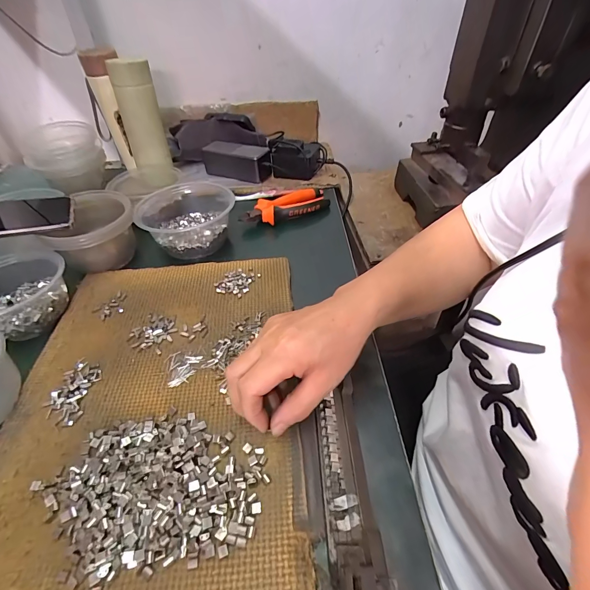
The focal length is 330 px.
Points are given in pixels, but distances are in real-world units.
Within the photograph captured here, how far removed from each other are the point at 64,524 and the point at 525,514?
0.300 metres

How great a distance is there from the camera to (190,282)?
0.417m

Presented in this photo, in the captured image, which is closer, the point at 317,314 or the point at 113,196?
the point at 317,314

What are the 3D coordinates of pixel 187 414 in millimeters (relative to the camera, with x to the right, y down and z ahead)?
(-95, 105, 290)

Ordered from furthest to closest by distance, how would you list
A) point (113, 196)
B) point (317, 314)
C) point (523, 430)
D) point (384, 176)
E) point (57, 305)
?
point (384, 176), point (113, 196), point (57, 305), point (317, 314), point (523, 430)

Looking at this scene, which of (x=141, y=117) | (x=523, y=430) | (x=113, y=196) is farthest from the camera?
(x=141, y=117)

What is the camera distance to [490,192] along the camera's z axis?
31.4 cm

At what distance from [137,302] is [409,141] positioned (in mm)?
673

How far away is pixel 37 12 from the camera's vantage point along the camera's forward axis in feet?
1.842

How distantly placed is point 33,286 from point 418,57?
764 millimetres

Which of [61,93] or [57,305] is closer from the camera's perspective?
[57,305]

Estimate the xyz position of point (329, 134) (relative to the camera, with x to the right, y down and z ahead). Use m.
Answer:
(0.077, -0.360, 0.741)

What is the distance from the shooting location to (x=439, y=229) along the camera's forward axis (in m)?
0.359

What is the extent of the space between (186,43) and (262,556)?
603 mm

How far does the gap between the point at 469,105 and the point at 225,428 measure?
0.485 meters

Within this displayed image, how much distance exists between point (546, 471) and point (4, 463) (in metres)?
0.386

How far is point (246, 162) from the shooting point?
595 mm

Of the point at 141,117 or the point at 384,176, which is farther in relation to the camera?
the point at 384,176

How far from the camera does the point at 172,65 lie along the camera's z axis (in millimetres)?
670

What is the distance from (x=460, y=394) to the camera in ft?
0.916

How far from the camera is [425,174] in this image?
0.546m

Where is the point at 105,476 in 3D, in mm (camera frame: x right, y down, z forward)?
(-143, 138, 250)

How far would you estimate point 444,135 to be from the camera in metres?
0.482
